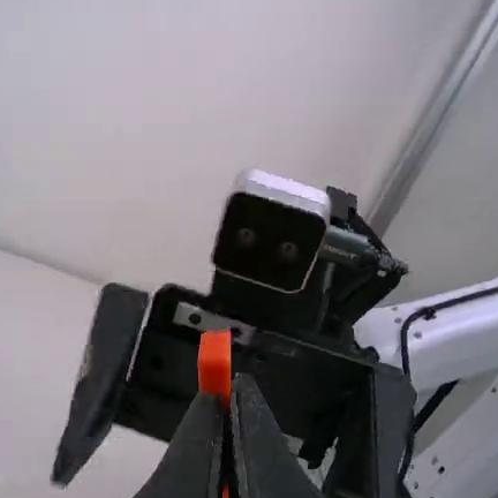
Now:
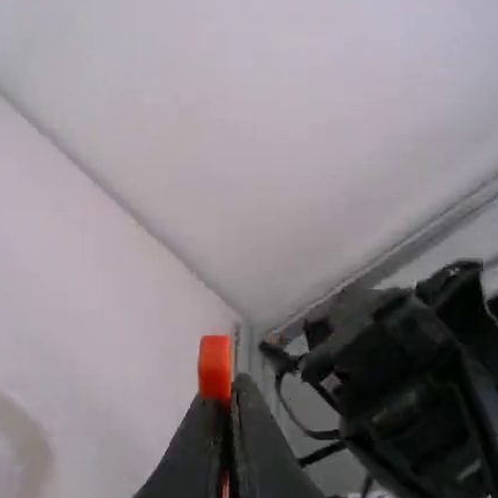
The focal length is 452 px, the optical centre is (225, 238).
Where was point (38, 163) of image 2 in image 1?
[9, 278]
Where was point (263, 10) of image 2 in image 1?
[145, 59]
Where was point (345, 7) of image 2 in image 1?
[214, 23]
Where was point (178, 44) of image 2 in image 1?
[87, 121]
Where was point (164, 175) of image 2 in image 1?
[130, 241]
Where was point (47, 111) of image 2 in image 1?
[4, 229]
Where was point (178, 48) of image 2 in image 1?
[88, 125]
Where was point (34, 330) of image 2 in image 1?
[34, 433]
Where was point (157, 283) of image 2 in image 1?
hidden
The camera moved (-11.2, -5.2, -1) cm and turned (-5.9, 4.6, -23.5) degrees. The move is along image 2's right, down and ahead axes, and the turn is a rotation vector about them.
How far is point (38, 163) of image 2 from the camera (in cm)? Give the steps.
Same point in image 1: (9, 278)
Lens distortion: small
With the camera's turn undone = (9, 278) rotated by (5.9, -4.6, 23.5) degrees = (-26, 132)
Disparity in x = -26 − 38 = -64 px
Pixels from centre = -26 − 225 = -251 px
Depth = (focal length × move right − pixels from centre × move ahead) ÷ disparity = (452 × (-11.2) − (-251) × (-1)) ÷ (-64) = (-5062.4 − 251) ÷ (-64) = -5313.4 ÷ (-64) = 83.0 cm
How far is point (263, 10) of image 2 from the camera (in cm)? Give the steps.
Same point in image 1: (145, 59)
Lens distortion: small
With the camera's turn undone = (145, 59) rotated by (5.9, -4.6, 23.5) degrees = (196, -25)
Disparity in x = 196 − 263 = -67 px
Pixels from centre = 196 − 225 = -29 px
Depth = (focal length × move right − pixels from centre × move ahead) ÷ disparity = (452 × (-11.2) − (-29) × (-1)) ÷ (-67) = (-5062.4 − 29) ÷ (-67) = -5091.4 ÷ (-67) = 76.0 cm
